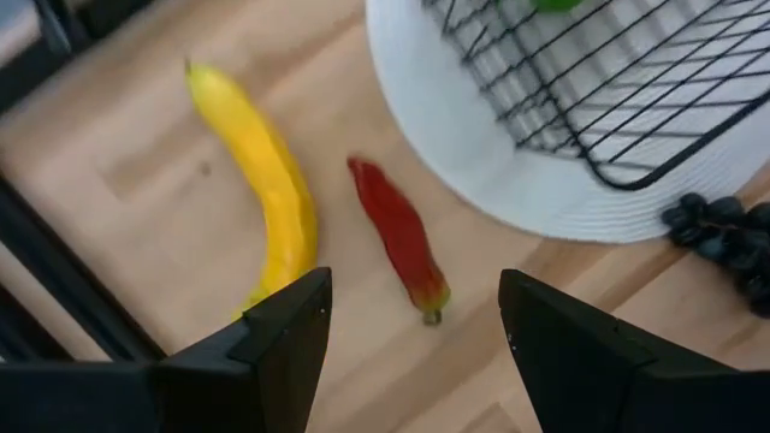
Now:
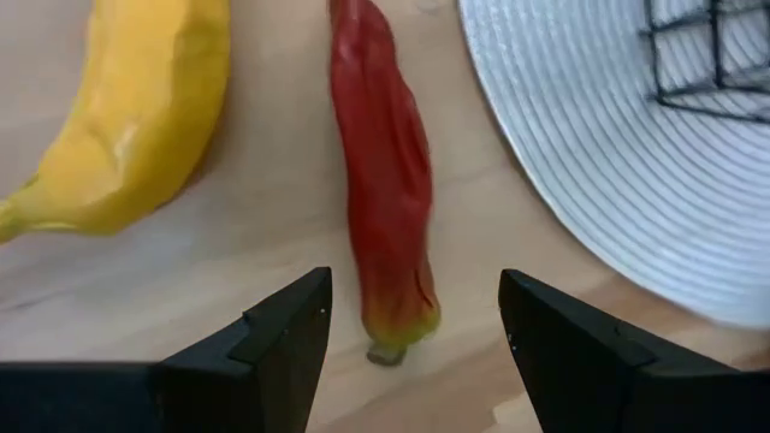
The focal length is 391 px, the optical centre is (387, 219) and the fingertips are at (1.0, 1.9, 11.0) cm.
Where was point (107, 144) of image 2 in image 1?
[281, 261]
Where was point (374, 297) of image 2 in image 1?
[413, 290]
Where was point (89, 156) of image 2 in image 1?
[276, 267]
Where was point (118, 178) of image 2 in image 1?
[289, 272]
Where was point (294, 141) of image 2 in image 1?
[353, 229]
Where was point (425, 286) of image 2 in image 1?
[436, 278]
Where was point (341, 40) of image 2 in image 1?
[359, 184]
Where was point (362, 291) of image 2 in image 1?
[407, 290]
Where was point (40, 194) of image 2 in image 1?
[262, 288]
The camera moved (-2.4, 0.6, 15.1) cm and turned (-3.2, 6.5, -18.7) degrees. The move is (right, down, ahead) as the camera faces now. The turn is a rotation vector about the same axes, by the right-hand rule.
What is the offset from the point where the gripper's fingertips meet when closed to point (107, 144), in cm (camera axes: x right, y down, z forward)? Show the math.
Same point in image 1: (281, 261)
Lens distortion: small
Without the rotation = (281, 261) rotated by (3.2, -6.5, 18.7) degrees = (228, 196)
Parallax in x = 228 - 107 = 121 px
Pixels from centre = 228 - 387 = -159 px
Depth = (focal length · move right - pixels from centre · move ahead) / parallax = (391 · (-2.4) - (-159) · 15.1) / 121 = (-938.4 - (-2400.9)) / 121 = 1462.5 / 121 = 12.1 cm
Right of the camera = (x - centre x) · depth / focal length = (107 - 387) · 12.1 / 391 = -8.7 cm
Down from the camera = (y - centre y) · depth / focal length = (144 - 219) · 12.1 / 391 = -2.3 cm
Offset = (right, down, depth) - fingertips = (-8.7, -2.3, 12.1) - (1.0, 1.9, 11.0) = (-9.7, -4.2, 1.1) cm
Between the fingers? no
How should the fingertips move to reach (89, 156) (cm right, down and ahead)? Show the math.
Same point in image 1: (276, 267)
Lens distortion: small
Without the rotation = (276, 267) rotated by (3.2, -6.5, 18.7) degrees = (221, 200)
Parallax in x = 221 - 89 = 132 px
Pixels from centre = 221 - 387 = -166 px
Depth = (focal length · move right - pixels from centre · move ahead) / parallax = (391 · (-2.4) - (-166) · 15.1) / 132 = (-938.4 - (-2506.6)) / 132 = 1568.2 / 132 = 11.9 cm
Right of the camera = (x - centre x) · depth / focal length = (89 - 387) · 11.9 / 391 = -9.1 cm
Down from the camera = (y - centre y) · depth / focal length = (156 - 219) · 11.9 / 391 = -1.9 cm
Offset = (right, down, depth) - fingertips = (-9.1, -1.9, 11.9) - (1.0, 1.9, 11.0) = (-10.1, -3.8, 0.9) cm
Between the fingers? no
